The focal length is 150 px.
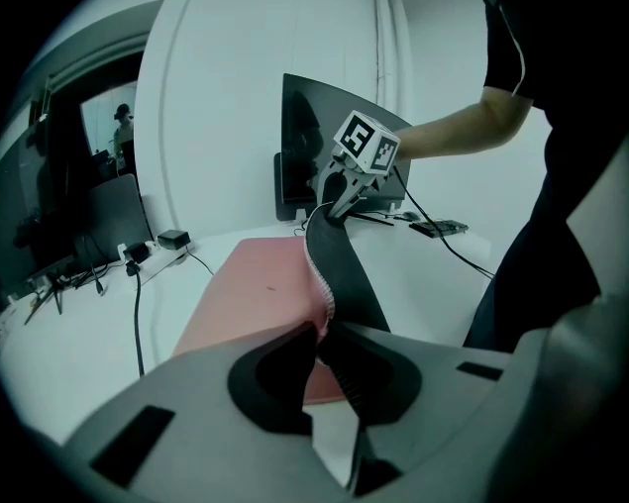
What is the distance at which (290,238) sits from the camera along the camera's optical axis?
452mm

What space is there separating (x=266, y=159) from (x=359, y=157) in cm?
41.2

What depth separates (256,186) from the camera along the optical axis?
502mm

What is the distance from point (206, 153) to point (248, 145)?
0.148m

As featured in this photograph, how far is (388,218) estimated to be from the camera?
72.0cm

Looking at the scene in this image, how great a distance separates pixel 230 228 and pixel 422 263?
0.648 m

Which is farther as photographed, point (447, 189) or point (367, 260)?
point (447, 189)

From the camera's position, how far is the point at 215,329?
7.14 inches

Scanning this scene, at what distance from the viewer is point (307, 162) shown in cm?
38.9

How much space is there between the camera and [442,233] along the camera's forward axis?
1.783ft

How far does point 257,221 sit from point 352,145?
1.504ft

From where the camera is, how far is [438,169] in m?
0.764

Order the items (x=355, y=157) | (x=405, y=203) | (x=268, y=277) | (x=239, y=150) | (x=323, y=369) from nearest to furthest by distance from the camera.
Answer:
(x=323, y=369) → (x=355, y=157) → (x=268, y=277) → (x=239, y=150) → (x=405, y=203)

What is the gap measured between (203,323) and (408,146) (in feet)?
1.508

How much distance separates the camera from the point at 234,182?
1.531ft

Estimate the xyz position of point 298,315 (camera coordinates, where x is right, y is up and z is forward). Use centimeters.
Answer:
(-2.4, -9.8, 21.8)

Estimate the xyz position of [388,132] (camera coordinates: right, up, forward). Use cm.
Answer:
(11.1, 18.0, 17.4)

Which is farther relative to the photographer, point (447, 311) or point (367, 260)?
point (367, 260)

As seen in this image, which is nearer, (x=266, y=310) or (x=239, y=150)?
(x=266, y=310)

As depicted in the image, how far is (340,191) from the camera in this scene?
301 millimetres

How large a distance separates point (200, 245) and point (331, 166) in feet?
1.433

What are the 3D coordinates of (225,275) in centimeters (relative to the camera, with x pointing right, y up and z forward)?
(-18.6, -5.1, 28.4)

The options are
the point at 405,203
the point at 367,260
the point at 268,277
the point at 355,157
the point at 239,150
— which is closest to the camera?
the point at 355,157
